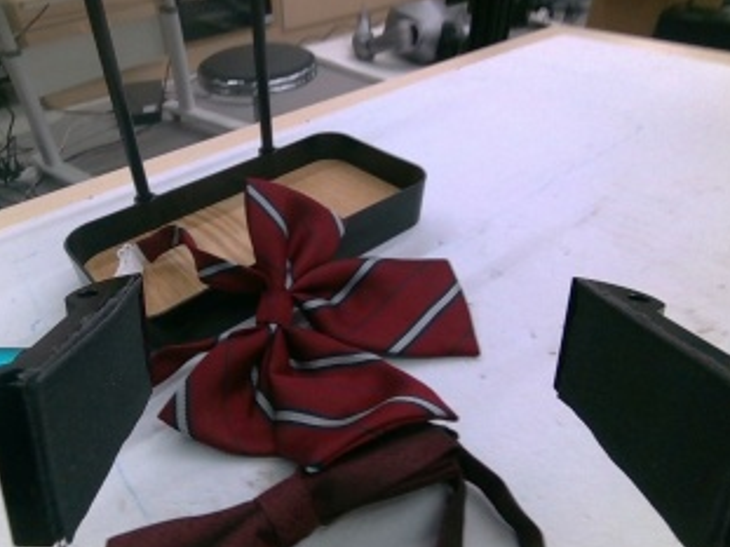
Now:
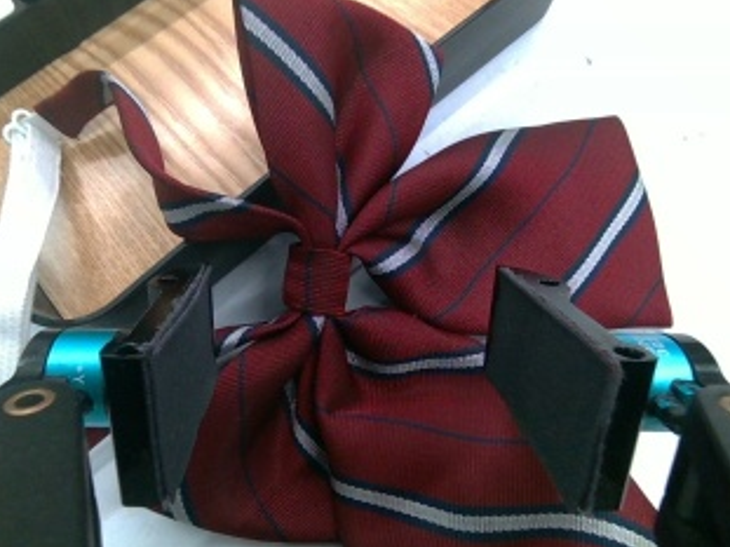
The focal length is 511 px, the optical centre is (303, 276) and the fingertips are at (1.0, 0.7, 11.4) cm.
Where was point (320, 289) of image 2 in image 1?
[275, 311]
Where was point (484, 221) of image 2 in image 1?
[367, 293]
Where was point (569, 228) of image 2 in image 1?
[414, 301]
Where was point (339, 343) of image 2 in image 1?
[284, 339]
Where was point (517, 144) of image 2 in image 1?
[383, 260]
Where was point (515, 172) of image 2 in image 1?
[382, 272]
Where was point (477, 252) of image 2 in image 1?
[363, 308]
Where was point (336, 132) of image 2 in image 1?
[289, 244]
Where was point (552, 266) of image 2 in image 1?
[405, 317]
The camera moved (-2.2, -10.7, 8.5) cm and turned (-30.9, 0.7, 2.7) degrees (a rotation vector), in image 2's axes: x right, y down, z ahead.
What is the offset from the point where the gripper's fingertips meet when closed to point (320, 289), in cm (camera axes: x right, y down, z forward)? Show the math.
Match in image 1: (275, 311)
Lens distortion: small
With the camera's turn undone = (275, 311) rotated by (30.9, -0.7, -2.7) degrees = (260, 18)
Parallax in y = 18 - 289 = -271 px
Pixels from centre = 18 - 276 = -258 px
Depth = (focal length * move down - pixels from centre * move ahead) / parallax = (511 * (-10.7) - (-258) * 8.5) / (-271) = (-5467.7 - (-2193)) / (-271) = -3274.7 / (-271) = 12.1 cm
Right of the camera = (x - centre x) * depth / focal length = (320 - 303) * 12.1 / 511 = 0.4 cm
Down from the camera = (y - centre y) * depth / focal length = (289 - 276) * 12.1 / 511 = 0.3 cm
Offset = (right, down, depth) - fingertips = (0.4, 0.3, 12.1) - (1.0, 0.7, 11.4) = (-0.6, -0.4, 0.7) cm
Between the fingers? maybe
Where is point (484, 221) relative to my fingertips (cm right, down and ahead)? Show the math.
Match in image 1: (367, 293)
Lens distortion: small
With the camera's turn undone = (367, 293) rotated by (30.9, -0.7, -2.7) degrees = (363, -10)
Parallax in y = -10 - 221 = -231 px
Pixels from centre = -10 - 276 = -286 px
Depth = (focal length * move down - pixels from centre * move ahead) / parallax = (511 * (-10.7) - (-286) * 8.5) / (-231) = (-5467.7 - (-2431)) / (-231) = -3036.7 / (-231) = 13.1 cm
Right of the camera = (x - centre x) * depth / focal length = (484 - 303) * 13.1 / 511 = 4.6 cm
Down from the camera = (y - centre y) * depth / focal length = (221 - 276) * 13.1 / 511 = -1.4 cm
Offset = (right, down, depth) - fingertips = (4.6, -1.4, 13.1) - (1.0, 0.7, 11.4) = (3.6, -2.1, 1.7) cm
Between the fingers? no
